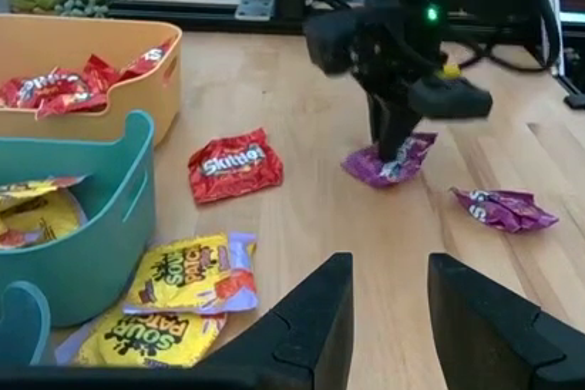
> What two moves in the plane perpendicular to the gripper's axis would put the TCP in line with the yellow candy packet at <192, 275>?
left by 0.116 m; down by 0.095 m
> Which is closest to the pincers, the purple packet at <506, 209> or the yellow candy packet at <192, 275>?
the yellow candy packet
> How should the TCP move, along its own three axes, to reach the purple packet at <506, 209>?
right by 0.109 m; down by 0.084 m; forward by 0.247 m
